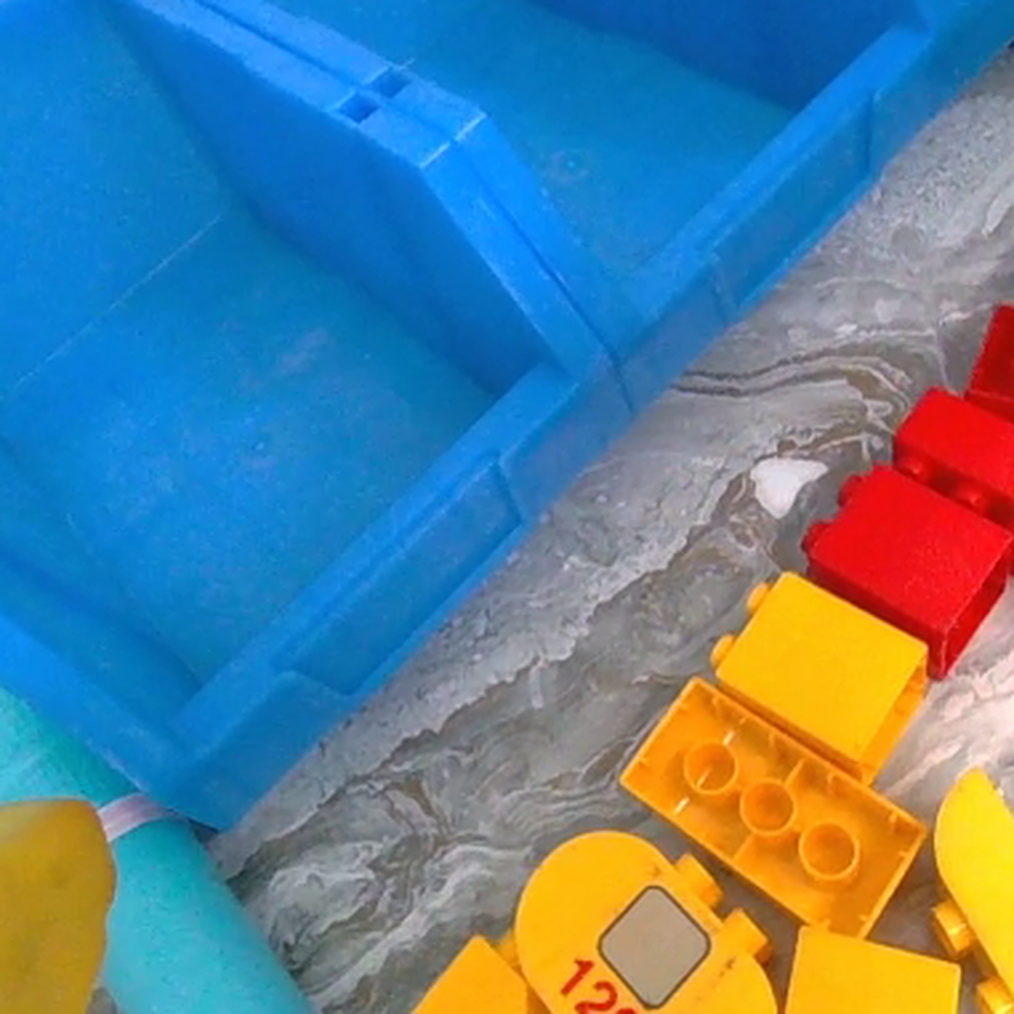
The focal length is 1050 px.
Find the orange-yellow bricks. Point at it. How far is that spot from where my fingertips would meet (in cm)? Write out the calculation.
Where the fingertips would meet: at (623, 855), depth: about 9.3 cm
Orange-yellow bricks: at (770, 794), depth: about 24.1 cm
Forward = object depth - fingertip depth = 24.1 - 9.3 = 14.8 cm
Right of the fingertips: about 3.6 cm
Down from the fingertips: about 4.2 cm
Distance = sqrt(forward^2 + right^2 + down^2) = sqrt(14.8^2 + 3.6^2 + 4.2^2) = 15.8 cm
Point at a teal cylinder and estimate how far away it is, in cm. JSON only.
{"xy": [147, 970], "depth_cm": 23.6}
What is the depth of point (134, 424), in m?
0.371
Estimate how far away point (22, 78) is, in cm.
34.5
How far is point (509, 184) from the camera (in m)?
0.251
